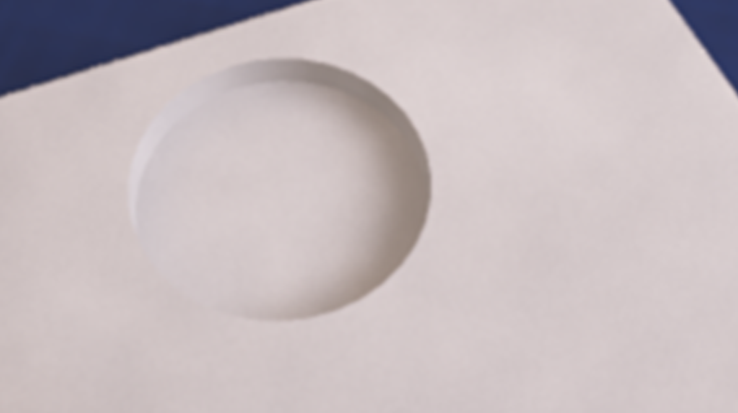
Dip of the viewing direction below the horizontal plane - 61°
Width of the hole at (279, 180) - 0.05 m
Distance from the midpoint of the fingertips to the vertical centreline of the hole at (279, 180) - 0.07 m
